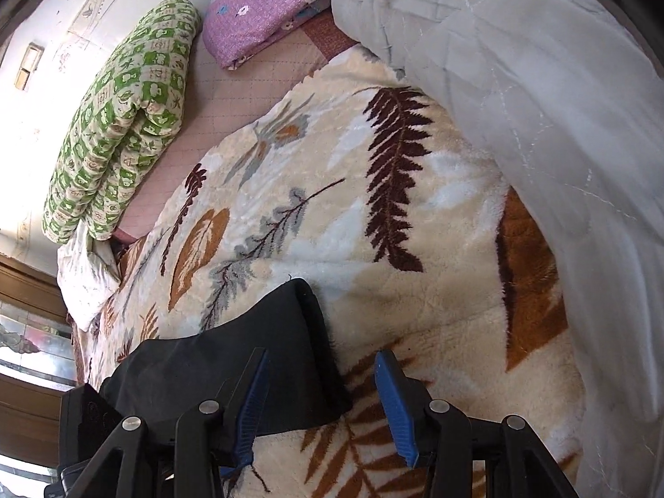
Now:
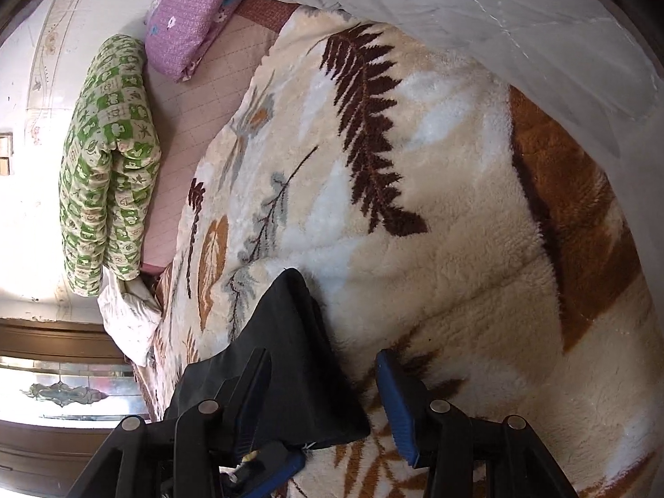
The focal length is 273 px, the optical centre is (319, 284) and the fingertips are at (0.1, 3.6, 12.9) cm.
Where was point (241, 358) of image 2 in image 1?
[223, 349]
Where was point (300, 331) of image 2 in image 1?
[303, 335]
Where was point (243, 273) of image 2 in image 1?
[243, 266]
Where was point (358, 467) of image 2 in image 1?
[325, 451]
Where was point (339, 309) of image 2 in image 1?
[335, 315]
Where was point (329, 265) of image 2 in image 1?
[335, 278]
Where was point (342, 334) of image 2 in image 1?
[335, 335]
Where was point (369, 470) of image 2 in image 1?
[336, 454]
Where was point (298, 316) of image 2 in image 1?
[304, 321]
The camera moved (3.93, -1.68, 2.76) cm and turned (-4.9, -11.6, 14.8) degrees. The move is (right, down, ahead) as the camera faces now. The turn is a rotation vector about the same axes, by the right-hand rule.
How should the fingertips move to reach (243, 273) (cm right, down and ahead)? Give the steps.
Match in image 1: (243, 266)
Lens distortion: small
Corrected for the turn = (243, 266) rotated by (4.9, 11.6, -14.8) degrees = (294, 256)
Parallax in x = 294 - 243 = 51 px
Pixels from centre = 294 - 319 = -25 px
Depth = (focal length * move right - pixels from centre * move ahead) / parallax = (273 * 3.93 - (-25) * 2.76) / 51 = (1072.89 - (-69)) / 51 = 1141.89 / 51 = 22.4 cm
Right of the camera: about -6.4 cm
Down from the camera: about -0.9 cm
From the fingertips = (right, down, depth) - fingertips = (-6.4, -0.9, 22.4) - (0.1, 3.6, 12.9) = (-6.5, -4.5, 9.5) cm
If I closed now, would that point be between the fingertips? no
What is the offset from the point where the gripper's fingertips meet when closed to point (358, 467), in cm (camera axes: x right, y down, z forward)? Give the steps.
Match in image 1: (325, 451)
Lens distortion: large, but it mostly cancels out here
Corrected for the turn = (325, 451) rotated by (4.9, 11.6, -14.8) degrees = (419, 413)
Parallax in x = 419 - 358 = 61 px
Pixels from centre = 419 - 319 = 100 px
Depth = (focal length * move right - pixels from centre * move ahead) / parallax = (273 * 3.93 - 100 * 2.76) / 61 = (1072.89 - 276) / 61 = 796.89 / 61 = 13.1 cm
Right of the camera: about 2.2 cm
Down from the camera: about 10.6 cm
From the fingertips = (right, down, depth) - fingertips = (2.2, 10.6, 13.1) - (0.1, 3.6, 12.9) = (2.1, 7.0, 0.2) cm
If I closed now, would that point be between the fingertips? no
